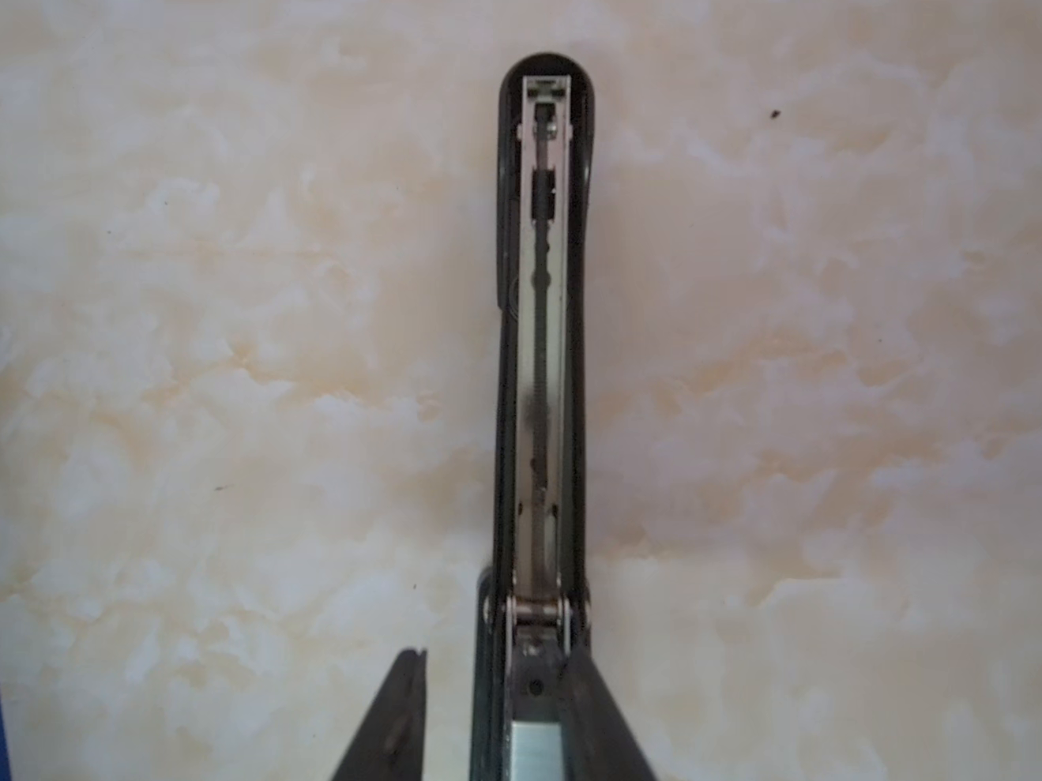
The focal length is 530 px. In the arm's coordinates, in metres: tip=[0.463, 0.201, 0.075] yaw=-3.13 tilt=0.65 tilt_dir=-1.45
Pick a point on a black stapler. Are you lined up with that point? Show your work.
Black stapler: pixel (543, 313)
Spot straight below the gripper: (495, 623)
Error right in the image ≈ 0.014 m
Error up in the image ≈ 0.074 m
Image right, in the arm's axes = (cos(yaw), sin(yaw)) = (cos(-3.13), sin(-3.13)) = (-1.000, -0.012)
Image up, in the arm's axes = (-sin(yaw), cos(yaw)) = (0.012, -1.000)
Move = error right × image right + error up × image up = 0.014 × (-1.000, -0.012) + 0.074 × (0.012, -1.000) = (-0.013, -0.074) m
Target = tip + move = (0.463, 0.201) + (-0.013, -0.074) = (0.450, 0.127) m
Length of the move = √((-0.013)² + (-0.074)²) = 0.075 m
Lined up (within 0.02 m)? 0.075 ≥ 0.02, so no
